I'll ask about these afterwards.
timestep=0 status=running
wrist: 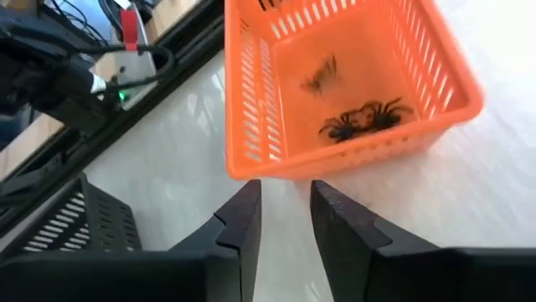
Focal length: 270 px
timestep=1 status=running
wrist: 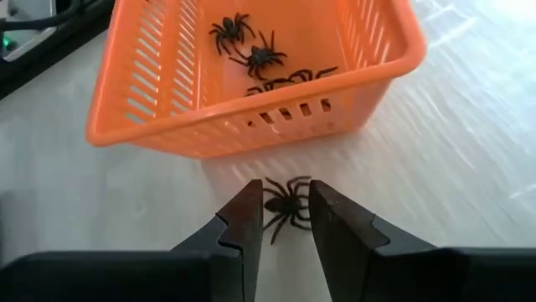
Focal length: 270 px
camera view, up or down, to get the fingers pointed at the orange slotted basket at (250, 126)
up

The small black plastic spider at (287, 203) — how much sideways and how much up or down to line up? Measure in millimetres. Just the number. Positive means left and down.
(+0, +11)

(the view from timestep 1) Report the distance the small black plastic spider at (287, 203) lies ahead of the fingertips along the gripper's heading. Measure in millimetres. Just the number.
12

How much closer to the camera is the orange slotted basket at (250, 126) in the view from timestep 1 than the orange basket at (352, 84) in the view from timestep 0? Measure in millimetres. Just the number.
84

